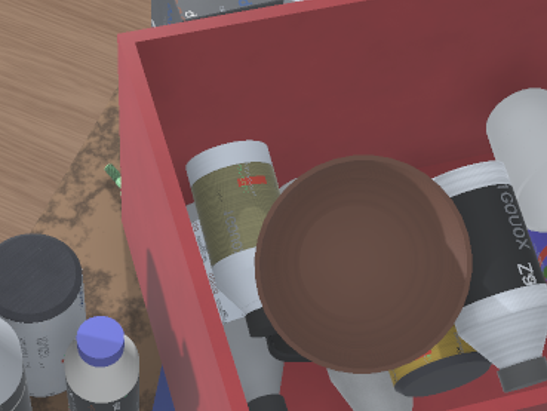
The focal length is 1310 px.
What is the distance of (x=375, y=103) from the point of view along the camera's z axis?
0.955 metres

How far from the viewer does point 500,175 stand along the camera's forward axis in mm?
799

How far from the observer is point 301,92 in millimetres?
916

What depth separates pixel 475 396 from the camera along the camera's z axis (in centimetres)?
94.6

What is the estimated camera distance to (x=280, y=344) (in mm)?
840

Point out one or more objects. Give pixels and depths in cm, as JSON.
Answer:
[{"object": "bottle", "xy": [103, 380], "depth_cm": 83.2}]

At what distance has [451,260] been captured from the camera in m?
0.785

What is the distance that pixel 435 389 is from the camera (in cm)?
84.9
